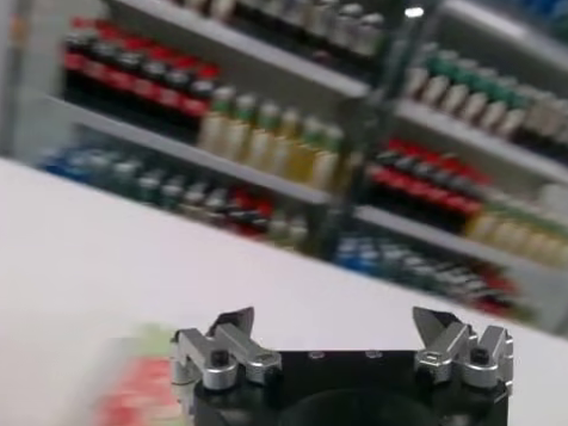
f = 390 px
depth of the point at (233, 104) = 124 centimetres
relative depth the point at (112, 164) wrt the point at (136, 390) = 97 centimetres
dist the point at (136, 390) to the point at (557, 235) = 155 centimetres
lens-to-point at (551, 119) distance = 127 centimetres
nearer to lens (the point at (557, 235) / the point at (141, 302)) = the point at (141, 302)
range to the point at (192, 263) = 46 centimetres
estimated 3D distance, the point at (141, 302) to the point at (112, 164) = 99 centimetres
